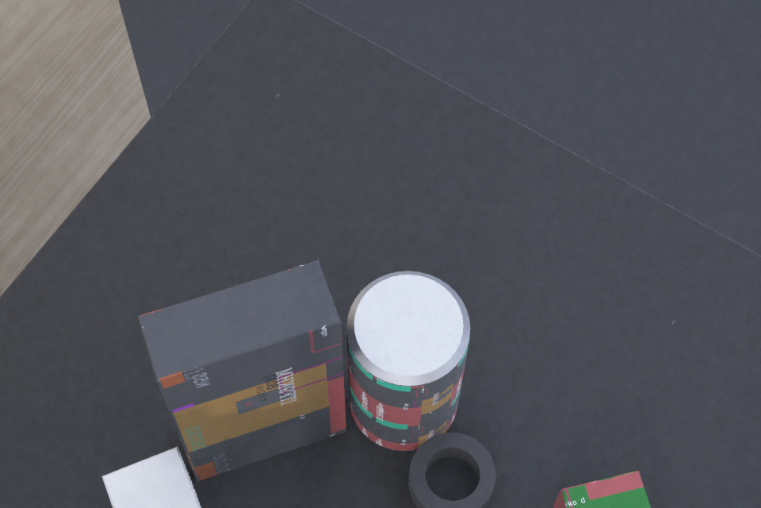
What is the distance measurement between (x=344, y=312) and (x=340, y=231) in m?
0.057

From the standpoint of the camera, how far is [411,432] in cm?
79.0

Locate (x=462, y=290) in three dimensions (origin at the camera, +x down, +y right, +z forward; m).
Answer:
(0.023, 0.052, 0.872)

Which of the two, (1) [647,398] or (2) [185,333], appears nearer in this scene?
(2) [185,333]

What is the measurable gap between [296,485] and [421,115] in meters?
0.267

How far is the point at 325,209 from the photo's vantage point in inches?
35.28

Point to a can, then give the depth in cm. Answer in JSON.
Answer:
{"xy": [406, 358], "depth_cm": 72.2}

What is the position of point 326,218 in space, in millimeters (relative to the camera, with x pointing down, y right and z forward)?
(-23, -35, 893)

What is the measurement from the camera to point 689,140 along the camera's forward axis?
1.828 meters

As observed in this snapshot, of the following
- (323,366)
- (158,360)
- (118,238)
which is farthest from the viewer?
(118,238)

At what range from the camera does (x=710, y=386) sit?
84.6 cm

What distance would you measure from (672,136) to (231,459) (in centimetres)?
116.6

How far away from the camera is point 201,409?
71.5 cm

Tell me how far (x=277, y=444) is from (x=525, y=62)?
1.164 meters

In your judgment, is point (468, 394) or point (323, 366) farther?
point (468, 394)

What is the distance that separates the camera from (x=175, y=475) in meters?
0.773

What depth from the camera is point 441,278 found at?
34.47 inches

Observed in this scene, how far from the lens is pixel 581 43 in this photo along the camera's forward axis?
1.893 meters
